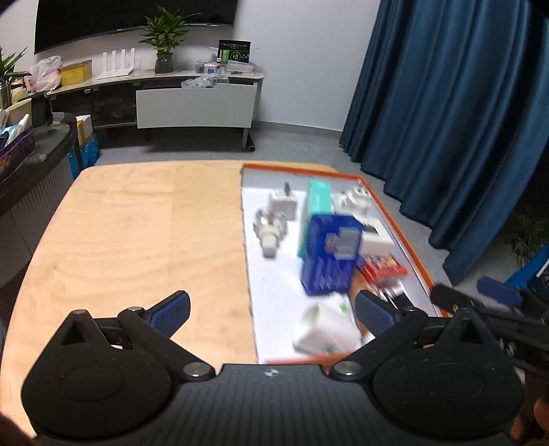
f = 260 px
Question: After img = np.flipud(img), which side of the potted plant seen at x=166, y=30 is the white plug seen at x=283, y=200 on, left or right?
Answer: right

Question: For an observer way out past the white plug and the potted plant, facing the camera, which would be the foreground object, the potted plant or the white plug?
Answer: the potted plant

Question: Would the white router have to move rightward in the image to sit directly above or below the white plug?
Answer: yes

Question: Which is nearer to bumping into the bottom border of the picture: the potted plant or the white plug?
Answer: the white plug

